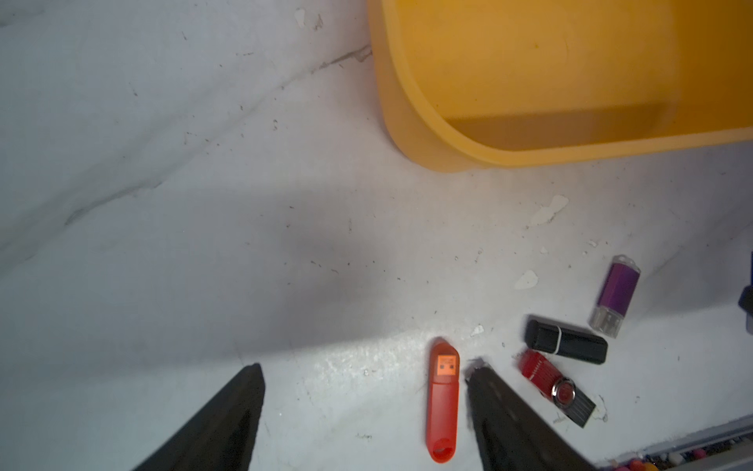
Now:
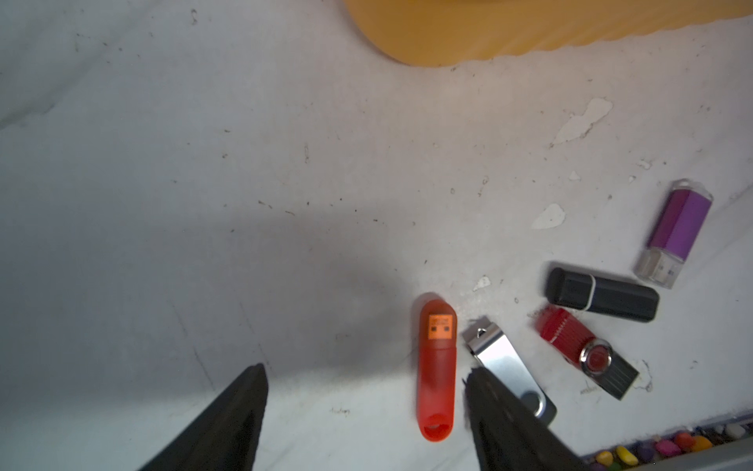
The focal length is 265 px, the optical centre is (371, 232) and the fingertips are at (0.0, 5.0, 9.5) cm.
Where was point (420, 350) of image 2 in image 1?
[430, 384]
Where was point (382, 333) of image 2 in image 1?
[401, 369]
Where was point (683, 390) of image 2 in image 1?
[631, 421]
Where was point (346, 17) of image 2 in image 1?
[385, 131]
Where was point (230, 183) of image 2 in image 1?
[291, 246]
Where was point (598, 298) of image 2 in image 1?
[563, 344]
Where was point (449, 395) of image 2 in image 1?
[452, 422]
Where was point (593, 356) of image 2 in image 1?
[562, 391]
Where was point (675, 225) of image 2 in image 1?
[616, 289]
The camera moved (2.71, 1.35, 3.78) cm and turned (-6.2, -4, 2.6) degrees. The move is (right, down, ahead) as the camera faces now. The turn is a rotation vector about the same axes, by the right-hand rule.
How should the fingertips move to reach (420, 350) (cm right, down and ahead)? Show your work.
Match in image 1: (430, 384)
Lens distortion: small
Without the rotation = (430, 384) rotated by (6.2, 4, -2.6) degrees = (452, 347)
Shift in x = 452 - 420 = 32 px
Pixels from centre = 452 - 371 = 81 px
Depth = (focal length · move right - pixels from centre · move ahead) / shift = (265 · 2.71 - 81 · 3.78) / 32 = (718.15 - 306.18) / 32 = 411.97 / 32 = 12.9 cm
Right of the camera ≈ 2.4 cm
Down from the camera ≈ 5.4 cm
From the fingertips = (right, down, depth) - fingertips = (2.4, 5.4, 12.9) - (0.0, 5.0, 9.5) = (2.4, 0.4, 3.4) cm
Would the fingertips close on that exact spot? no
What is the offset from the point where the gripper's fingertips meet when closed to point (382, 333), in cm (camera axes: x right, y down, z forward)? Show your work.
Match in image 1: (401, 369)
Lens distortion: small
Without the rotation = (401, 369) rotated by (6.2, 4, -2.6) degrees = (423, 334)
Shift in x = 423 - 382 = 41 px
Pixels from centre = 423 - 371 = 52 px
Depth = (focal length · move right - pixels from centre · move ahead) / shift = (265 · 2.71 - 52 · 3.78) / 41 = (718.15 - 196.56) / 41 = 521.59 / 41 = 12.7 cm
Right of the camera ≈ 0.5 cm
Down from the camera ≈ 4.5 cm
From the fingertips = (right, down, depth) - fingertips = (0.5, 4.5, 12.7) - (0.0, 5.0, 9.5) = (0.5, -0.5, 3.2) cm
Would the fingertips close on that exact spot? no
